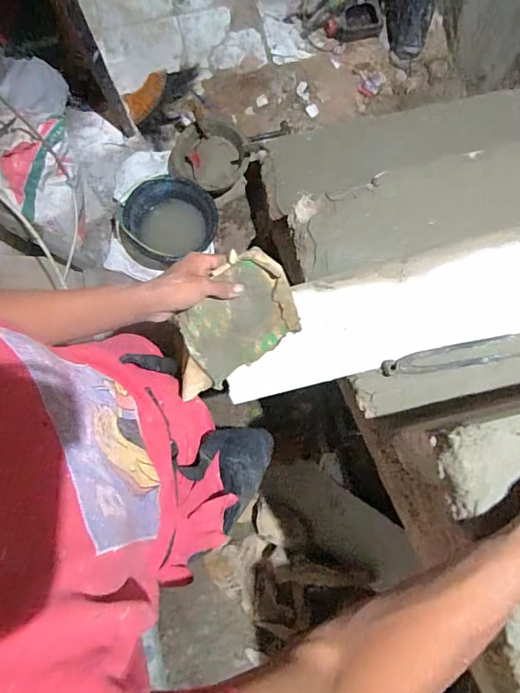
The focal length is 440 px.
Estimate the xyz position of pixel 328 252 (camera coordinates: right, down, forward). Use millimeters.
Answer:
(160, -223, 1029)

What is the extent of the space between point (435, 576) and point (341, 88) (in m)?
1.76

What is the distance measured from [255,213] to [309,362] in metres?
0.94

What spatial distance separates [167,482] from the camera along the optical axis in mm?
500

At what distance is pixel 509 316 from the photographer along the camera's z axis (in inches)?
30.25

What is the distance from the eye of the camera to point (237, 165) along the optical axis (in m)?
1.54

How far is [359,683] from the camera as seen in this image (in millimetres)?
354

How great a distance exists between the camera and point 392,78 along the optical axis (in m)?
1.67

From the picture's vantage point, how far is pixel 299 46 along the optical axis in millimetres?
1687

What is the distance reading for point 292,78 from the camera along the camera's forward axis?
1665 mm

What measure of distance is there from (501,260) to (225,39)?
1.51m

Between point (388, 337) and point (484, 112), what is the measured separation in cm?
99.1

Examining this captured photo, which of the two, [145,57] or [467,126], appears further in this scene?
[145,57]

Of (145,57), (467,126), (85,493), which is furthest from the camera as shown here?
(145,57)

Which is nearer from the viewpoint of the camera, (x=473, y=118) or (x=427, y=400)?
(x=427, y=400)

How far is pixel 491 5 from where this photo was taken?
1433 mm

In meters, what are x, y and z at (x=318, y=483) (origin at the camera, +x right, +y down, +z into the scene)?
(0.176, 0.416, 1.379)

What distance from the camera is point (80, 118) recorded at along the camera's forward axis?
162.0 cm

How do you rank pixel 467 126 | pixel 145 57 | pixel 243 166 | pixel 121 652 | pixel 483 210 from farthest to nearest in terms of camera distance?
1. pixel 145 57
2. pixel 243 166
3. pixel 467 126
4. pixel 483 210
5. pixel 121 652

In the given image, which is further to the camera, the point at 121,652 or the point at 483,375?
the point at 483,375

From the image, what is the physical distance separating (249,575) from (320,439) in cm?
46.7

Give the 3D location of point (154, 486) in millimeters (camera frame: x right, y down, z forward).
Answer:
(-108, 140, 452)

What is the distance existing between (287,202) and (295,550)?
1.03m
